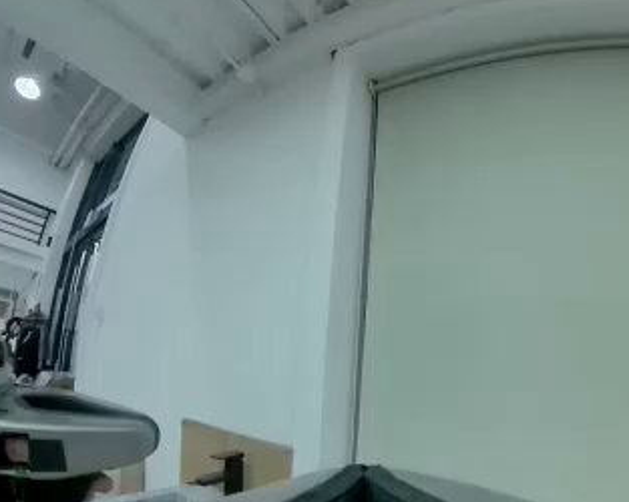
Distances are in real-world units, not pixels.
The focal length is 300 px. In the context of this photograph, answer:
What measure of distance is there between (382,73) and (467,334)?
1.32 meters

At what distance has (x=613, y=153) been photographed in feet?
2.49

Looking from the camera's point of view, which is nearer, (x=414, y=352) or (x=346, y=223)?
(x=414, y=352)

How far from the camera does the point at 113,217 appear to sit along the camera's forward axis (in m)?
2.52

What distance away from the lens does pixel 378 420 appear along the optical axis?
2.723 feet

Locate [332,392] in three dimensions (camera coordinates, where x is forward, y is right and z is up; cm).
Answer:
(82.7, 4.6, -41.7)

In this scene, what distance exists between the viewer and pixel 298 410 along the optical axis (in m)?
0.81

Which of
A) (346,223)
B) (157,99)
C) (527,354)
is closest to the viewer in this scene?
(527,354)

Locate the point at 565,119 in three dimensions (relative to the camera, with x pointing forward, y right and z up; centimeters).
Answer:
(90.2, 90.6, 55.2)

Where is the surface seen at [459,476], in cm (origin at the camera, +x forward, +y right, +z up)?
(63.5, 40.1, -63.3)

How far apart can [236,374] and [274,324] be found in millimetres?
246

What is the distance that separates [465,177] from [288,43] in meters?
1.26

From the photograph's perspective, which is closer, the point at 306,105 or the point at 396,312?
the point at 396,312

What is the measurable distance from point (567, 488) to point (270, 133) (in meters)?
1.84

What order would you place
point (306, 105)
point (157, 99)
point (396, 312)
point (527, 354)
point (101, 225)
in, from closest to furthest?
point (527, 354) < point (396, 312) < point (306, 105) < point (157, 99) < point (101, 225)

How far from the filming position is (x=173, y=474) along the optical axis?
1.04 m

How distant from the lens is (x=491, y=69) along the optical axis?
46.21 inches

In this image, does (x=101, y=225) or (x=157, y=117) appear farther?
(x=101, y=225)

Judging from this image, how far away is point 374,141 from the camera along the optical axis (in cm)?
132.6

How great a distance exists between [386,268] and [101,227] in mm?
3819

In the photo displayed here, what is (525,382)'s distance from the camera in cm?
65.7

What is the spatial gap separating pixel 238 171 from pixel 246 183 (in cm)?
13.0

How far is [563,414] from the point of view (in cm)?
56.4
